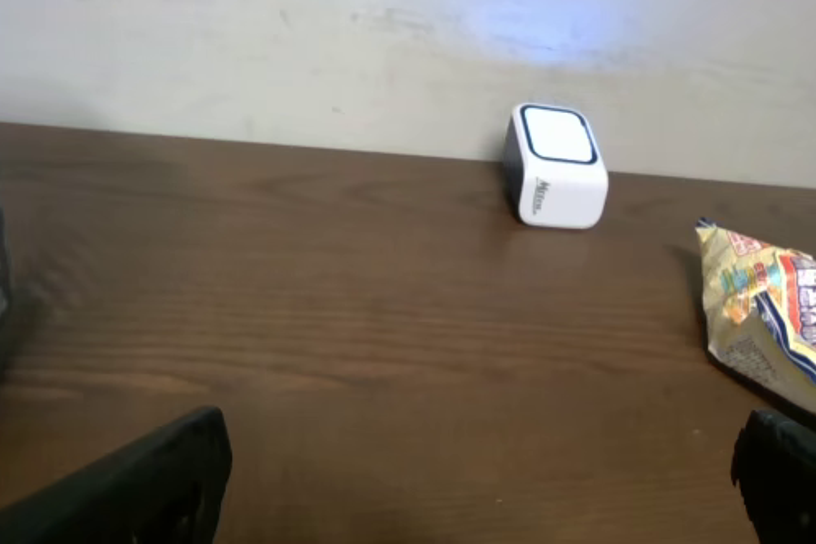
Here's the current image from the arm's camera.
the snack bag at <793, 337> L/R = right
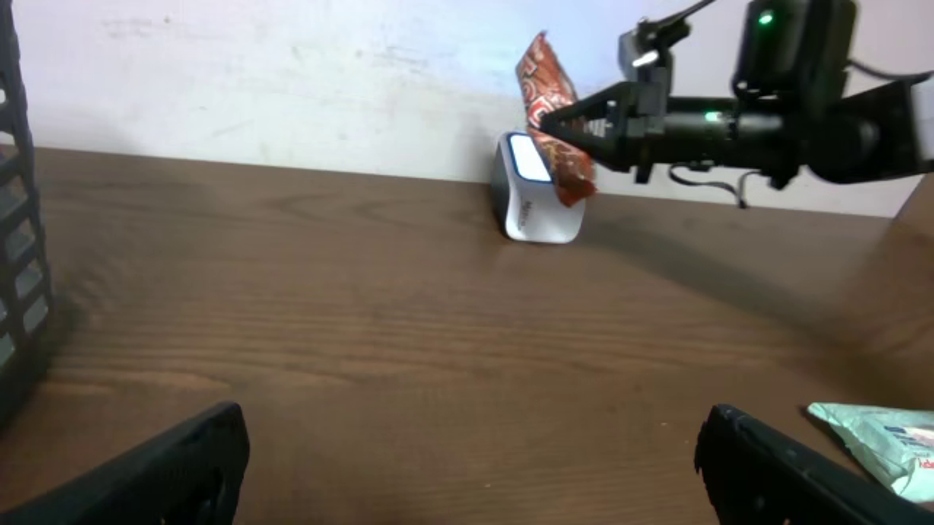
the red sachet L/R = right
